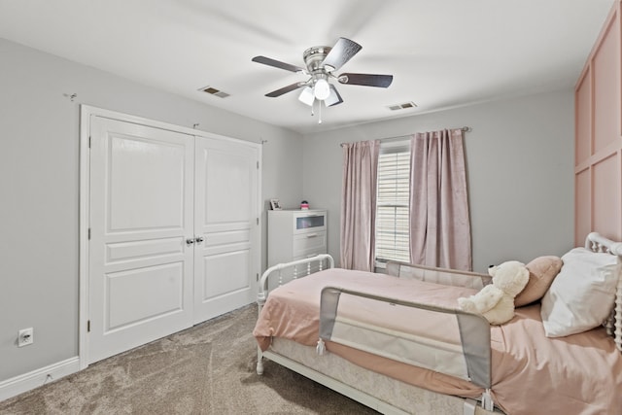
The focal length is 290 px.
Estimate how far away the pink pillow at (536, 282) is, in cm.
175.6
